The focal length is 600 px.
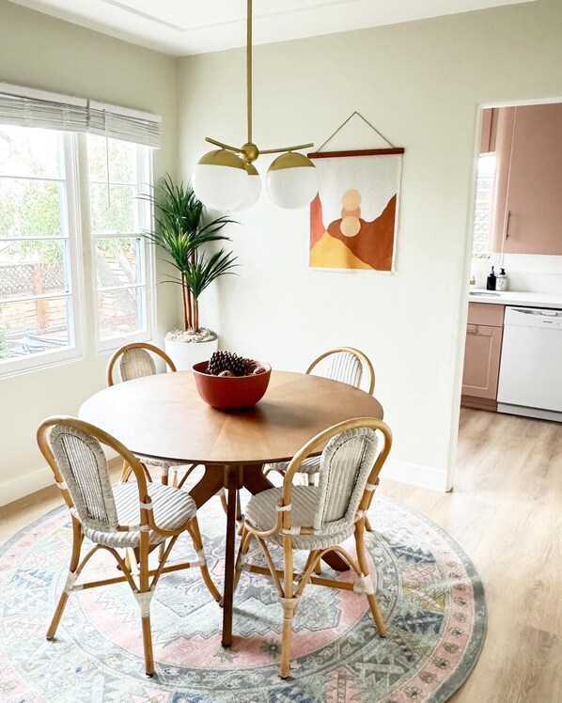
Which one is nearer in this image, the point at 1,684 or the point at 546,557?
the point at 1,684

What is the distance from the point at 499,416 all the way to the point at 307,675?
3.31m

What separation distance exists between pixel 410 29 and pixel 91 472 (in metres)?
2.85

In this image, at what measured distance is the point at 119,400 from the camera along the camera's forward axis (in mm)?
2521

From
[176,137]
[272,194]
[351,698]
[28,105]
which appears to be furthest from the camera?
[176,137]

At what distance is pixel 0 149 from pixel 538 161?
4064 mm

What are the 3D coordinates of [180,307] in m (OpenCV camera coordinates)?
(-0.75, -0.33, 4.46)

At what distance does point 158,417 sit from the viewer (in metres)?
2.32

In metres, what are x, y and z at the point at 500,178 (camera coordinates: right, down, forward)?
(1.89, -1.49, 5.12)

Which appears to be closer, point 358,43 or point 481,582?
point 481,582

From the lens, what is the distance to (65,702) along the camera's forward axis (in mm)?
1923

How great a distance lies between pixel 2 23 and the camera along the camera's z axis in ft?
9.84

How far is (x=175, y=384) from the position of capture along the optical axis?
2.80 metres

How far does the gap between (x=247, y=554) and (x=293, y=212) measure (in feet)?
6.99

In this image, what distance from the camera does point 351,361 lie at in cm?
311

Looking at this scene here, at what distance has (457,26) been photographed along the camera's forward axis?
3125 mm

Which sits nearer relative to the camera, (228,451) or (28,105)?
(228,451)

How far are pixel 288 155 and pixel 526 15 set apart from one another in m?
1.60

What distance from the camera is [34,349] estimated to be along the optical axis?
3.45 metres

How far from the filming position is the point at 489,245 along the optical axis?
5395 mm

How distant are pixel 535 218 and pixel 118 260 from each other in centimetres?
344

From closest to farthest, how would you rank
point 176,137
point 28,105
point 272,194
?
point 272,194, point 28,105, point 176,137

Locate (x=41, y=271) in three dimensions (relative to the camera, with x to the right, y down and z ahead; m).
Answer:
(-1.37, -0.46, 3.42)
